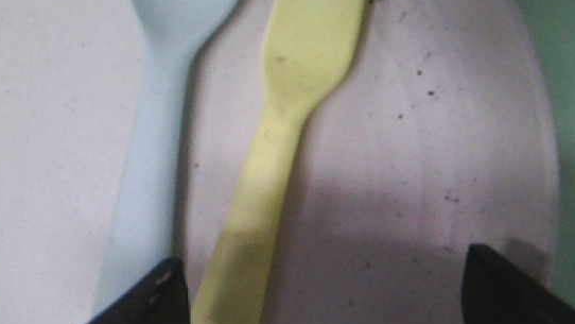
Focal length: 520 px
Input: A vertical line starts at the photo's centre and slides sideways. To reach a side edge without ever crossing the plate at pixel (425,159), which way should it slide, right or left?
Output: left
Input: Suppose someone pokes the plate at pixel (425,159) so it slides left in the picture; does it go toward the centre or away from the centre of the frame?
Output: toward the centre
